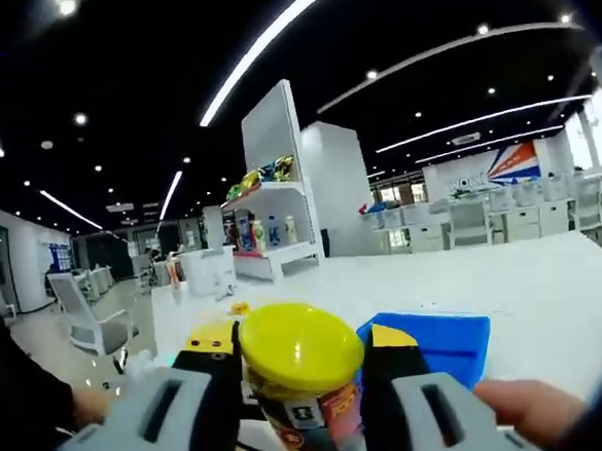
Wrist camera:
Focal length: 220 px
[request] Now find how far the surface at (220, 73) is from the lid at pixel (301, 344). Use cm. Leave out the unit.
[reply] 280.1
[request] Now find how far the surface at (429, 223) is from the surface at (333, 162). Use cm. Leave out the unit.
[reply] 167.9
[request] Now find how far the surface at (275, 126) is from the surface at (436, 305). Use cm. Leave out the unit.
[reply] 146.8
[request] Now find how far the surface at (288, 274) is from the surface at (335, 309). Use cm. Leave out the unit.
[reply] 65.6
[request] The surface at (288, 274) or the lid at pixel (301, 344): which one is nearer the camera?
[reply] lid at pixel (301, 344)
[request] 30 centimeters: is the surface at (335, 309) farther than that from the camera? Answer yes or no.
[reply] Yes
